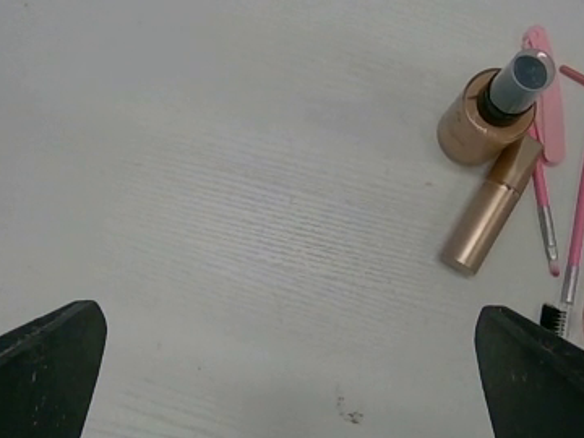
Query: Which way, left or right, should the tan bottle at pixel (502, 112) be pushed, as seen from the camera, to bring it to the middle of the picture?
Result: left
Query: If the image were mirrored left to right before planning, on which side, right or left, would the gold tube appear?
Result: left
